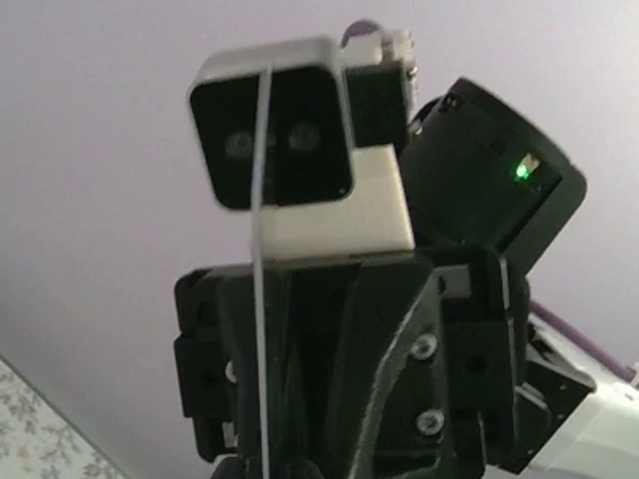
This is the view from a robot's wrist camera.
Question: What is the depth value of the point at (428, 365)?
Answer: Somewhere near 187 mm.

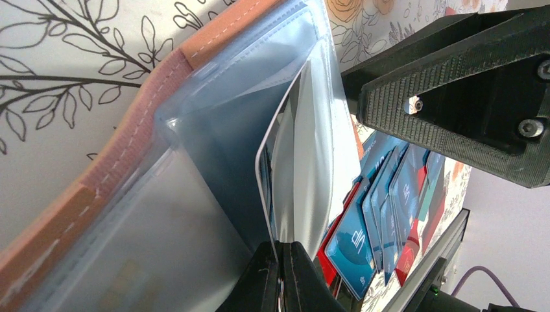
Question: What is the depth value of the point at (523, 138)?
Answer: Somewhere near 106 mm.

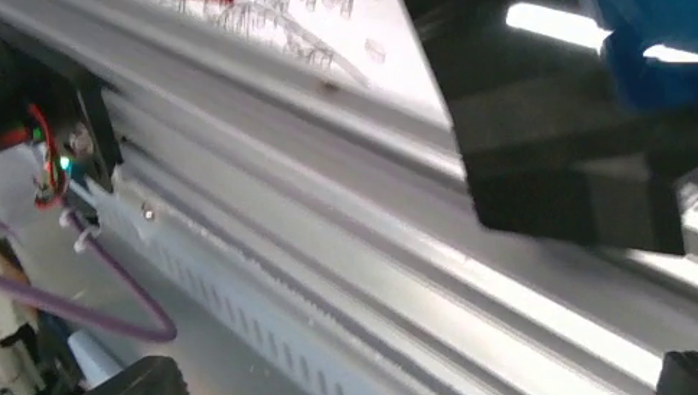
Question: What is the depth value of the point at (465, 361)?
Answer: Somewhere near 189 mm.

